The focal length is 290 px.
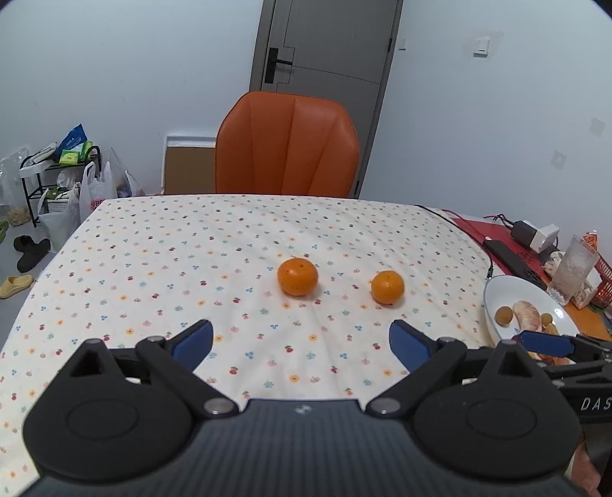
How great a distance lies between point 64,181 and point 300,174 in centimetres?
157.8

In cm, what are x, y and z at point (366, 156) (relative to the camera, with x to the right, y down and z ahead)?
(47.1, -72.1, 195.9)

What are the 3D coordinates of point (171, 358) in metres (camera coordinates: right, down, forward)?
(-0.042, 0.033, 0.079)

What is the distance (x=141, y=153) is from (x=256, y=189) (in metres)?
1.161

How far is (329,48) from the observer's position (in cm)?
144.5

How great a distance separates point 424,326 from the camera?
300mm

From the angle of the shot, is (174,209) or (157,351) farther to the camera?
(174,209)

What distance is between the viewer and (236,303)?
289mm

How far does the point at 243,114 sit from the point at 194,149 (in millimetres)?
860

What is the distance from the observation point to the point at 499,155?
874 millimetres

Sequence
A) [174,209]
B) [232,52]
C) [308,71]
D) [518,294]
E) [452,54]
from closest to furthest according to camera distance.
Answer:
[518,294], [174,209], [452,54], [232,52], [308,71]

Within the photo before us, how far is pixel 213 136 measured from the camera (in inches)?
65.07

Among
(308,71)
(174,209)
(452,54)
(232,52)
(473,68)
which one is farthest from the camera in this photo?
(308,71)

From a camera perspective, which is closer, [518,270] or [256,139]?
[518,270]

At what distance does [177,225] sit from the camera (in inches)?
15.41

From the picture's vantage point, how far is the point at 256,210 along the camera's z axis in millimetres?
454

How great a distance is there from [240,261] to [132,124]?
1.730 meters

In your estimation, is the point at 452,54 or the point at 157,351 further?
the point at 452,54

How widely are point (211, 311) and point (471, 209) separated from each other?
45.82 inches

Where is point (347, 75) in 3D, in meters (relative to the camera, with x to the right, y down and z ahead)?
(0.294, -1.173, 1.579)

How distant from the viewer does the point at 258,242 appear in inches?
15.23

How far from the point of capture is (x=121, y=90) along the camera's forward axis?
4.249 feet

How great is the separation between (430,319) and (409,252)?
0.475 ft
